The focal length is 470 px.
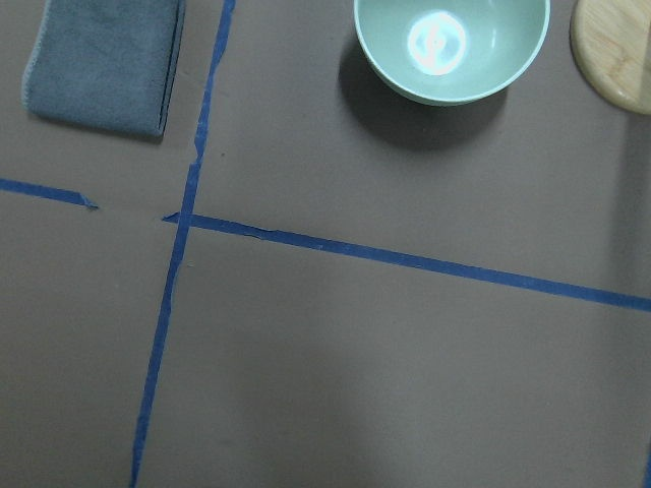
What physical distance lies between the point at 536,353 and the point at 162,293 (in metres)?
0.303

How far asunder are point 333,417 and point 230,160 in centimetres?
22.4

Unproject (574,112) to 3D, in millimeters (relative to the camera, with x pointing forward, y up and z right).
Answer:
(373, 104, 197)

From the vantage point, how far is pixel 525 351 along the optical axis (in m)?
0.371

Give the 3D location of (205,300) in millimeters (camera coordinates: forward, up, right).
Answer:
(382, -47, -98)

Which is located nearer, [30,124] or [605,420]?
[605,420]

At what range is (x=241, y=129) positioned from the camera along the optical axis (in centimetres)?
38.4

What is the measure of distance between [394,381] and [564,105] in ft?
0.848

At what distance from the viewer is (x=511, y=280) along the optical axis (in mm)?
372

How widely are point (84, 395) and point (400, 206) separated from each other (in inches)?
11.81

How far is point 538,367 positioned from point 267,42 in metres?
0.340

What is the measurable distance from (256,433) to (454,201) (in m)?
0.244

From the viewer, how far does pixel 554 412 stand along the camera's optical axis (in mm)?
369

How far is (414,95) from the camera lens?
13.03 inches

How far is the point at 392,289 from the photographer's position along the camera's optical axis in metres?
0.376

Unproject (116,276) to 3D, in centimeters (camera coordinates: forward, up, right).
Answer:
(38.6, -2.8, -17.2)

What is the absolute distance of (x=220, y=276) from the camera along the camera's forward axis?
382mm

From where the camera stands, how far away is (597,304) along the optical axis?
369 millimetres

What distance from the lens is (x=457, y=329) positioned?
373mm
